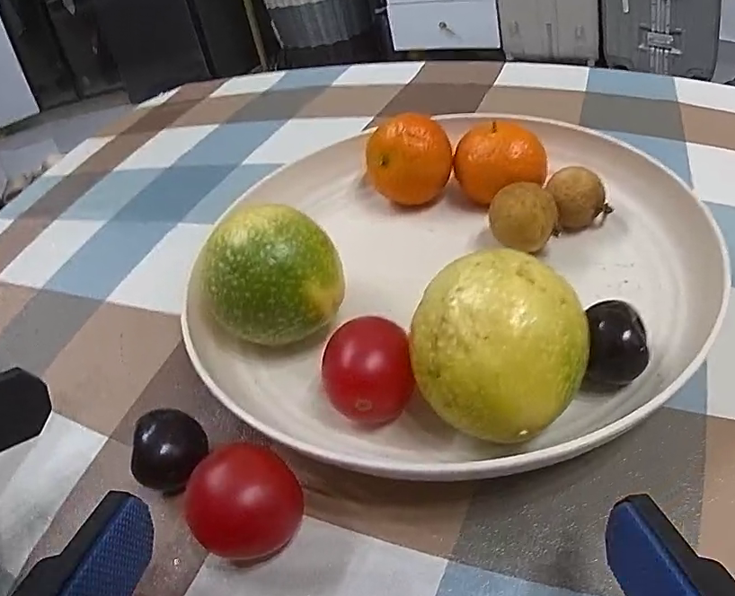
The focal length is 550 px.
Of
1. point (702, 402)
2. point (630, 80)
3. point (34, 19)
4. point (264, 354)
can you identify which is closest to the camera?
point (702, 402)

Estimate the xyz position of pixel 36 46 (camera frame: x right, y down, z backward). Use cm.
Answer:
(-187.9, -148.4, -249.2)

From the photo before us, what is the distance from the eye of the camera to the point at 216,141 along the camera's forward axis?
0.419 metres

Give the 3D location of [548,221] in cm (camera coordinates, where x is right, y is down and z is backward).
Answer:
(7.5, -3.3, -21.9)

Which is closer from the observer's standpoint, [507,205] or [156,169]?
[507,205]

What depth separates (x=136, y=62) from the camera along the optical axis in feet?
7.298

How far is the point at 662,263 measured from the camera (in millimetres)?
209

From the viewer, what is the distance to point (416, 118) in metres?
0.260

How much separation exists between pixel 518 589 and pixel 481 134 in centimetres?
20.1

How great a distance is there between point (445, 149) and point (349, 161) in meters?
0.058

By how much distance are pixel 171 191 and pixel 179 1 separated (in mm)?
2053

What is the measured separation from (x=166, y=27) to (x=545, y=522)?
8.005ft

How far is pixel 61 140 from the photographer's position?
2411mm

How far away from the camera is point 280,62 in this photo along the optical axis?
2110mm

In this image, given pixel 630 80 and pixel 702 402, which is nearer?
pixel 702 402

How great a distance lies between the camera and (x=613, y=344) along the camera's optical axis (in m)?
0.162

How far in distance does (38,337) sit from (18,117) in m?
3.572

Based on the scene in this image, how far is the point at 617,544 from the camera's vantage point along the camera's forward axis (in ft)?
0.326

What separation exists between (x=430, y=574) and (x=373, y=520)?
26 millimetres

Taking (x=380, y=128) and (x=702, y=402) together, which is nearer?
(x=702, y=402)

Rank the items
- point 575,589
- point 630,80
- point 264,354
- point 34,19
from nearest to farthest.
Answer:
1. point 575,589
2. point 264,354
3. point 630,80
4. point 34,19

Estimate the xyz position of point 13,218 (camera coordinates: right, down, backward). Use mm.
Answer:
(-321, -79, -423)

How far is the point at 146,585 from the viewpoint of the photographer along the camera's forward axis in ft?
0.503
